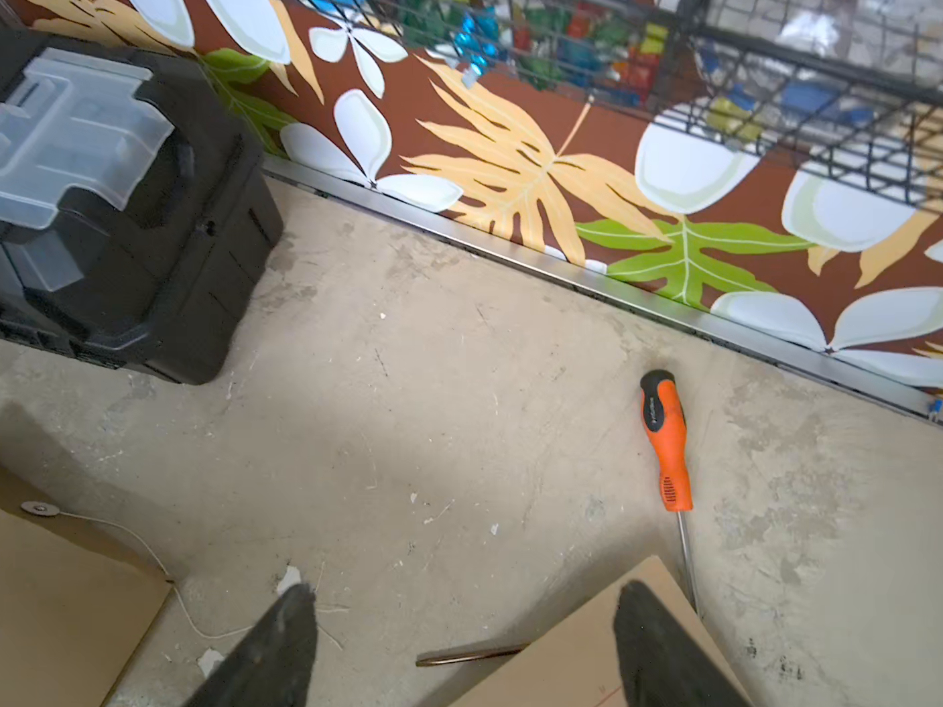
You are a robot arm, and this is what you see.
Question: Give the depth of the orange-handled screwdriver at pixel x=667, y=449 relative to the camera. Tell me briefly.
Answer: Estimated at 37.1 cm.

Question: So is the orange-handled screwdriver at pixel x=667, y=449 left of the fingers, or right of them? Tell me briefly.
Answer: Right, that's it.

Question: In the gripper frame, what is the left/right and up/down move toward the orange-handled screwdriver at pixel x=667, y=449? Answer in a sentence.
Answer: You'd move 16.6 cm to the right and 14.5 cm down.

